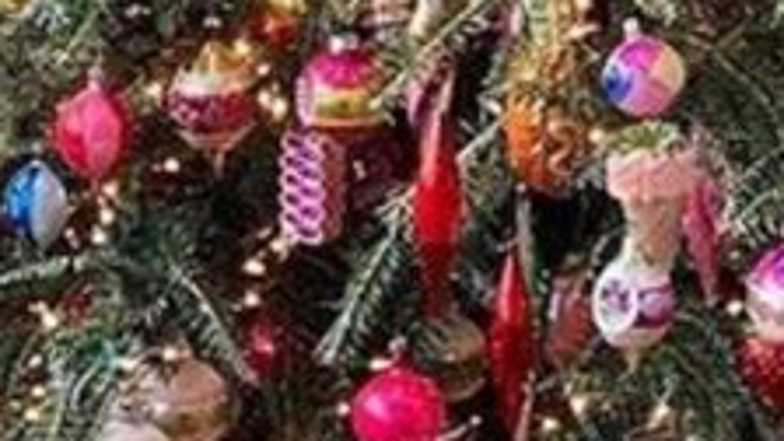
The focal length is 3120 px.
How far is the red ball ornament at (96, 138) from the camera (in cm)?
164.6
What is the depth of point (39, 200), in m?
1.723
